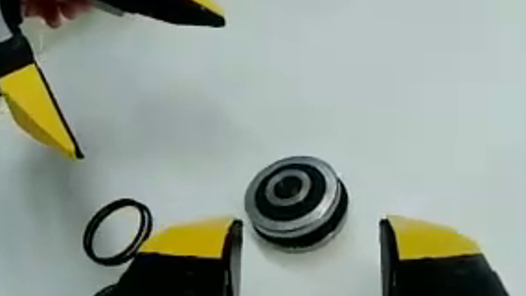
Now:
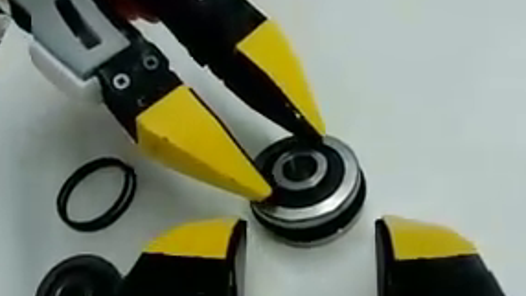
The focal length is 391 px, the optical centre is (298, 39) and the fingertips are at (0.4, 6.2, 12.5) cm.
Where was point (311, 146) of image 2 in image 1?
[297, 167]
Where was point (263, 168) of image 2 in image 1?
[257, 189]
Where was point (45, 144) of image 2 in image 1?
[63, 191]
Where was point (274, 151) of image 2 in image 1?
[266, 174]
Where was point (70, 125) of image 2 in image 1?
[84, 174]
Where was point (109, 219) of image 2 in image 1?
[131, 252]
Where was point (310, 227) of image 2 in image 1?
[300, 235]
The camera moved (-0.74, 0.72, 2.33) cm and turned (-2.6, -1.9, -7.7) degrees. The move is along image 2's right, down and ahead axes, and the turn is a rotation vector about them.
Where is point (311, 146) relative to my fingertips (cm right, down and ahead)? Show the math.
Same point in image 1: (297, 167)
Lens distortion: too large to triangulate
Depth by eye: about 14.1 cm
Right of the camera = (x - centre x) * depth / focal length = (311 - 298) * 14.1 / 391 = 0.5 cm
Down from the camera = (y - centre y) * depth / focal length = (146 - 39) * 14.1 / 391 = 3.9 cm
From the fingertips = (right, down, depth) - fingertips = (0.5, 3.9, 14.1) - (0.4, 6.2, 12.5) = (0.1, -2.3, 1.6) cm
Between the fingers? no
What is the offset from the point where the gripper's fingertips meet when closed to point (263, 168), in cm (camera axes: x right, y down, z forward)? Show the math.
Same point in image 1: (257, 189)
Lens distortion: too large to triangulate
Depth by eye: about 13.7 cm
Right of the camera: about -1.3 cm
Down from the camera: about 4.7 cm
From the fingertips = (right, down, depth) - fingertips = (-1.3, 4.7, 13.7) - (0.4, 6.2, 12.5) = (-1.7, -1.5, 1.2) cm
Between the fingers? maybe
